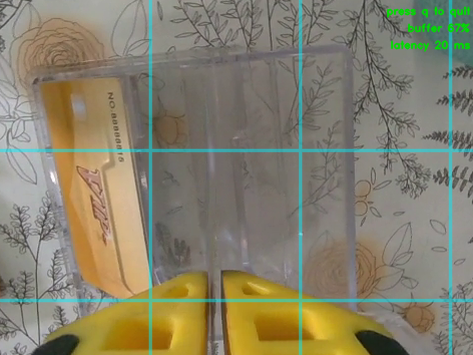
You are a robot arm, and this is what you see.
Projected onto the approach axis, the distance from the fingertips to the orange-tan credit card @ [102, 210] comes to 59 millimeters.
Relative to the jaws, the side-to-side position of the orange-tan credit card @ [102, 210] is 43 millimeters left.
